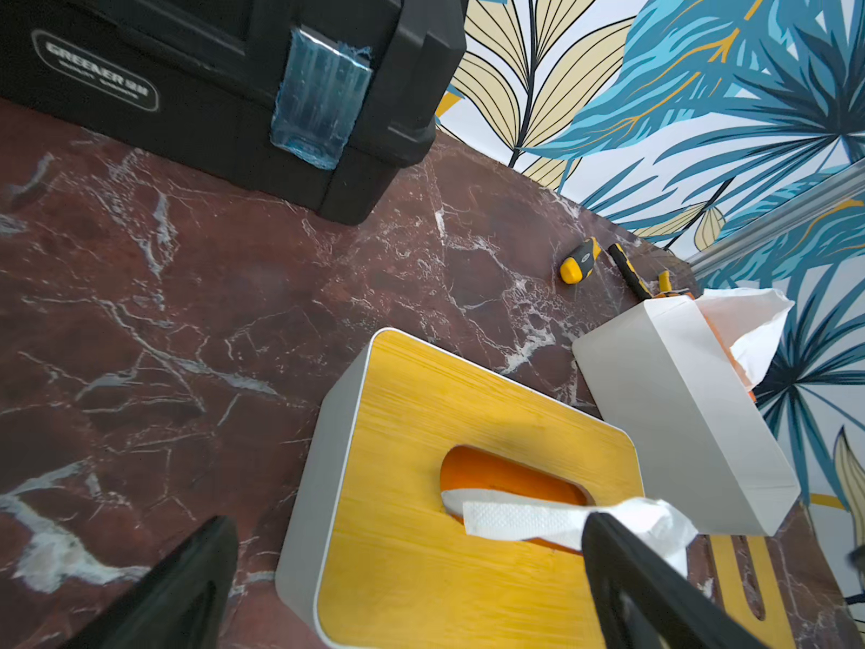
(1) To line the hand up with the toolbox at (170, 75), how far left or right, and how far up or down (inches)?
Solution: Slide 5.7 inches to the left and 4.5 inches up.
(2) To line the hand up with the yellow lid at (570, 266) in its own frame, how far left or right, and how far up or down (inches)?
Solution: To center the yellow lid at (570, 266) on the tool axis, the gripper moves 8.3 inches to the right and 2.5 inches down.
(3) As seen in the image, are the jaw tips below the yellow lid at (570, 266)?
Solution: Yes.
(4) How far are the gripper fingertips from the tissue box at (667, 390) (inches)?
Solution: Roughly 14.0 inches.
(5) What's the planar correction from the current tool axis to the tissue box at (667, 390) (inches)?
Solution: The in-plane displacement from the gripper axis to the tissue box at (667, 390) amounts to 9.8 inches to the right and 4.9 inches down.
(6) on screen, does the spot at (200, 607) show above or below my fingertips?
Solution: The spot at (200, 607) appears below the fingertips in the 2D image.
